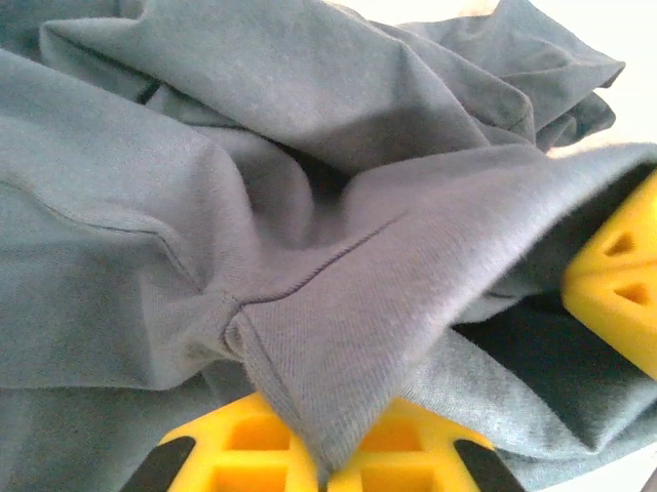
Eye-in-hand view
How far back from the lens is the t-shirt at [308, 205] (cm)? 15.2 cm
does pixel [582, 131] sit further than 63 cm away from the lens no
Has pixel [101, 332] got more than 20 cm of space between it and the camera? no
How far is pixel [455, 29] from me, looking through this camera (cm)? 26.2 cm
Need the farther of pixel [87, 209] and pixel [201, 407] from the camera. pixel [201, 407]
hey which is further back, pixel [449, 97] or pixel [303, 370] pixel [449, 97]
